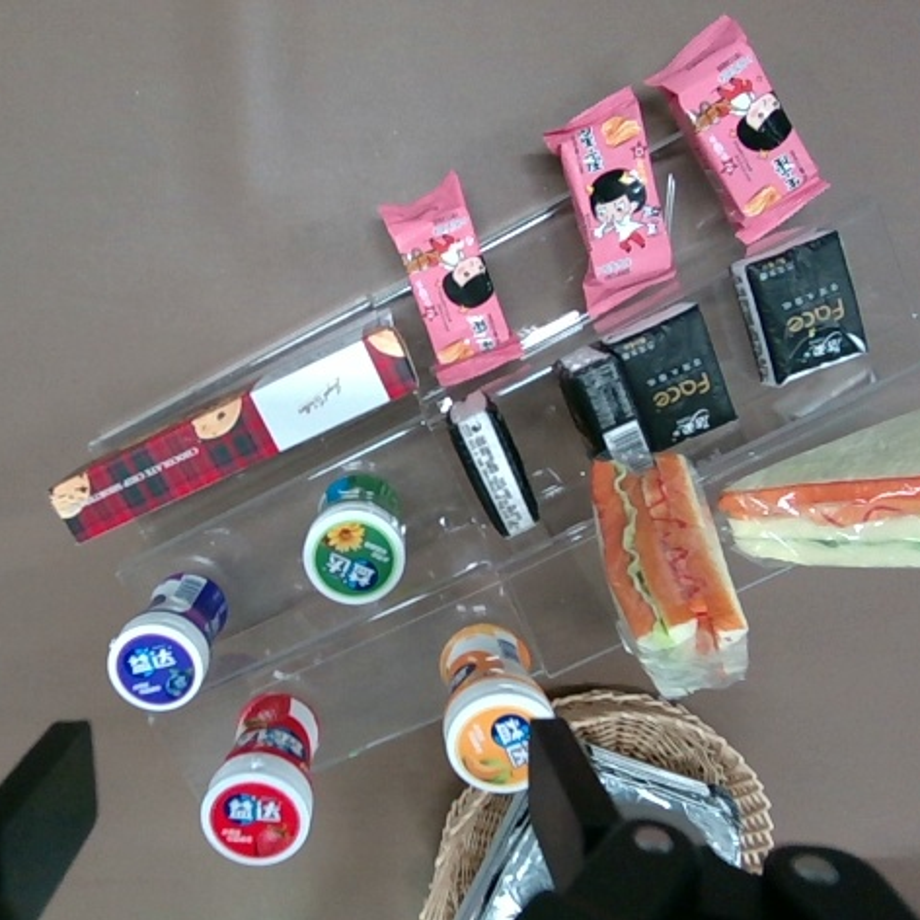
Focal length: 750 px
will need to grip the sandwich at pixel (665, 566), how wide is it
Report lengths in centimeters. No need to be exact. Approx. 5 cm
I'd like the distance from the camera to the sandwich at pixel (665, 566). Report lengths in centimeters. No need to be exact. Approx. 34 cm
